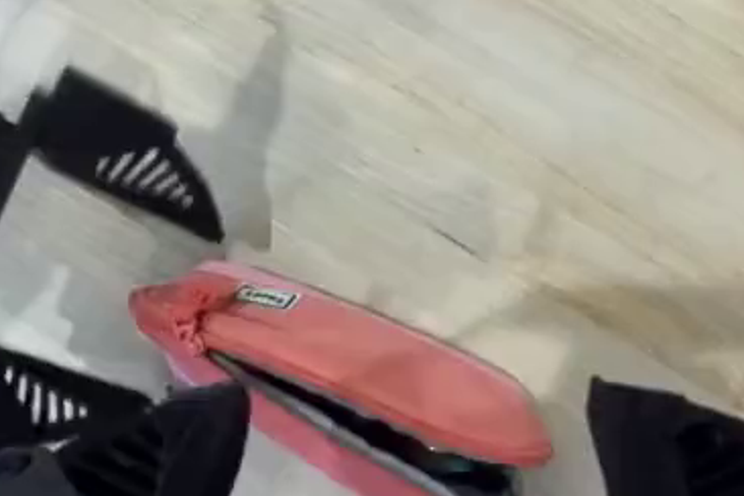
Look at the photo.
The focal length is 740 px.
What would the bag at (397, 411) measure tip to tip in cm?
A ruler laid along the bag at (397, 411) would read about 22.3 centimeters.
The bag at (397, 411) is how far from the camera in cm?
The bag at (397, 411) has a depth from the camera of 35.3 centimeters.
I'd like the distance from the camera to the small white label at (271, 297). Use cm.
The small white label at (271, 297) appears at a camera distance of 40.3 centimeters.
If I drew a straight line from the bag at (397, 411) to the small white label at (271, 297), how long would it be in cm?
The real-world distance between the bag at (397, 411) and the small white label at (271, 297) is approximately 10.3 centimeters.
